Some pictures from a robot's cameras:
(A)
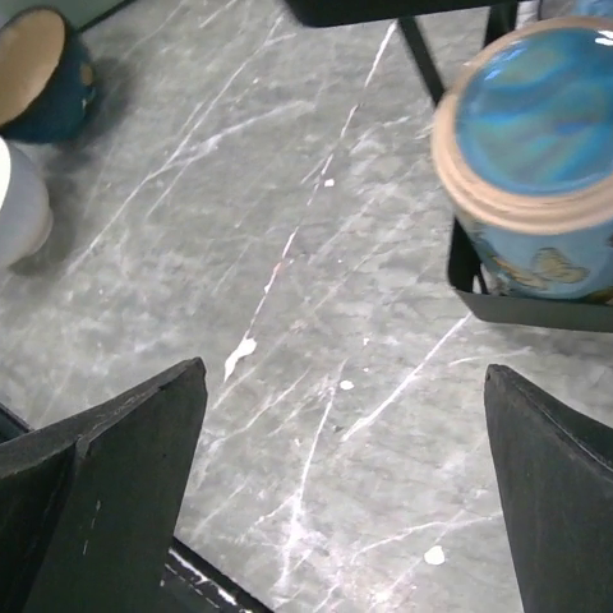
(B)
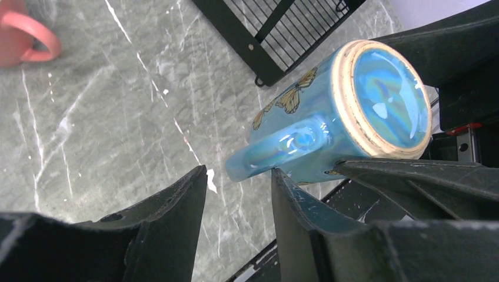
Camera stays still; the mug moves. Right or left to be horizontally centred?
Left.
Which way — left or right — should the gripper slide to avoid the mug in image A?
Right.
